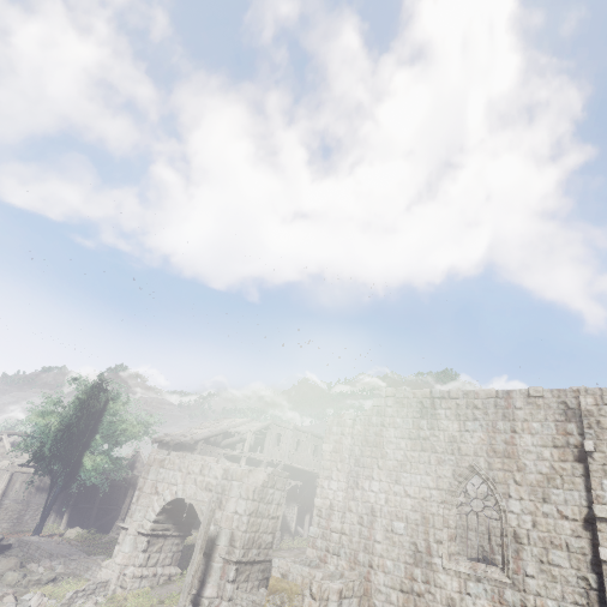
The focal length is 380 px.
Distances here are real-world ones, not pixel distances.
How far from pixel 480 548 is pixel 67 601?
64.0 ft

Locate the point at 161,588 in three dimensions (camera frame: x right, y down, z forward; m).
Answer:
(-6.64, 13.70, 18.21)

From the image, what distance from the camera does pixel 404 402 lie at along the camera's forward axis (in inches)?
610

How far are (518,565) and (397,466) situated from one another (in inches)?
191

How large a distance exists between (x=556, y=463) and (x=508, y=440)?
5.02 ft

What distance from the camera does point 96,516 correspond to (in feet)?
129

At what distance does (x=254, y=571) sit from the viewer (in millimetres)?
16668

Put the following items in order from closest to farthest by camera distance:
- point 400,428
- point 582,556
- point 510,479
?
point 582,556 < point 510,479 < point 400,428

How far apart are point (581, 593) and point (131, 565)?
1860cm

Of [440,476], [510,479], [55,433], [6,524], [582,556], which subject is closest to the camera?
[582,556]

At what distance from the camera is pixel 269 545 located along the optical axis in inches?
694

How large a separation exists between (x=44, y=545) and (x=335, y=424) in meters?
21.5

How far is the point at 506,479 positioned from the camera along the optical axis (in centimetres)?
1197

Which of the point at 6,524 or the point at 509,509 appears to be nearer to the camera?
the point at 509,509

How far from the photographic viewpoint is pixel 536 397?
41.5ft

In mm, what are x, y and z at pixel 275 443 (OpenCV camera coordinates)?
(-2160, 11849, 31487)

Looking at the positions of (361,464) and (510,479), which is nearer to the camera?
(510,479)

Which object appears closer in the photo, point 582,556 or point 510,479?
point 582,556

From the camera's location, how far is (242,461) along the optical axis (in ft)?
96.4

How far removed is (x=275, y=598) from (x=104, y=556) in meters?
16.2

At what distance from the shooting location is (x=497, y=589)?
10.8 metres

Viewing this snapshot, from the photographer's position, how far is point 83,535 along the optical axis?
31.2 m

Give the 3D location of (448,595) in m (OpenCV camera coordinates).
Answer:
(4.63, 9.39, 11.43)
